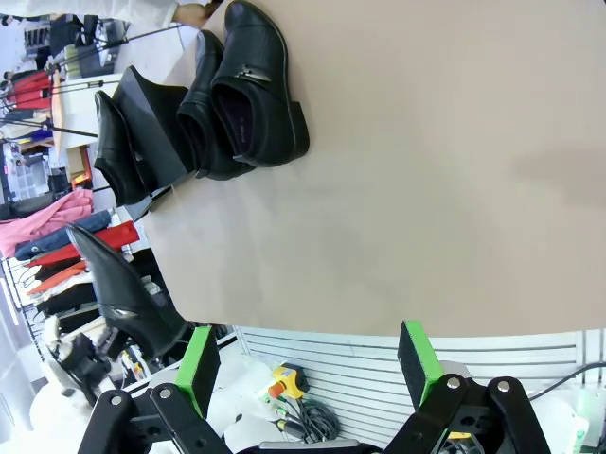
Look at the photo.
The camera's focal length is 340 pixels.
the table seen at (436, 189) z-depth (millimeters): 355
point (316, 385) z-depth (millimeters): 882
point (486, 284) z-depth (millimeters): 342
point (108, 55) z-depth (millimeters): 2890
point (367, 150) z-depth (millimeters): 402
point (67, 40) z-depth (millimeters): 2493
